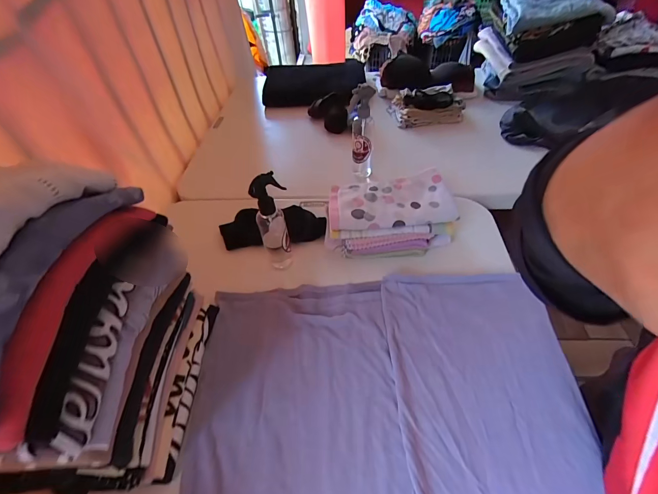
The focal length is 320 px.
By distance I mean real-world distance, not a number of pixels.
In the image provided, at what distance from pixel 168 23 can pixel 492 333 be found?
40.77 inches

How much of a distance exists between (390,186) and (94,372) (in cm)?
52.0

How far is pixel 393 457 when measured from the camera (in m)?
0.397

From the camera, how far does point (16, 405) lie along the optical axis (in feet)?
0.716

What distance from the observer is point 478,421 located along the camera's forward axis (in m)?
0.413

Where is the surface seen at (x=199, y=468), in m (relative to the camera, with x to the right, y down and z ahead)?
(-0.160, 0.274, 0.394)

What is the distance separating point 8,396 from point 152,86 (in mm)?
785

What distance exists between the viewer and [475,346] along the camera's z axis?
1.588ft

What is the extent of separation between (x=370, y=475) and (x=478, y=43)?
1313 mm

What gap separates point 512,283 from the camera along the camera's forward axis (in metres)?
0.537

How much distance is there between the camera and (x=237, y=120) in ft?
3.482

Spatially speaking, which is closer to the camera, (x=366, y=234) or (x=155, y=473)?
(x=155, y=473)

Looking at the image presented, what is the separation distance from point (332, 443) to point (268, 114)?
0.964 m

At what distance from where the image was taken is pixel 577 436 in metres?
0.399

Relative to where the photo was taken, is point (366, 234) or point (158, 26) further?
point (158, 26)

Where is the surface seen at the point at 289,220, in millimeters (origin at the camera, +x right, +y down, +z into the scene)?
(-81, -56, 660)

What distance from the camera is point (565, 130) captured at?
81.6cm

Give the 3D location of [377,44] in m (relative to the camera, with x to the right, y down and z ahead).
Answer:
(0.369, -1.541, 2.422)

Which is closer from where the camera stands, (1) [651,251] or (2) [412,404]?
(1) [651,251]

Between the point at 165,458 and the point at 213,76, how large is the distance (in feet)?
3.552

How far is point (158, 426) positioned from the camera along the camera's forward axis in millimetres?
394

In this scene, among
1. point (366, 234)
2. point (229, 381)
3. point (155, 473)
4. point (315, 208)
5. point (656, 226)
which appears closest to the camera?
point (656, 226)

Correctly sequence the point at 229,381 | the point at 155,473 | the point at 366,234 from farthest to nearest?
the point at 366,234
the point at 229,381
the point at 155,473
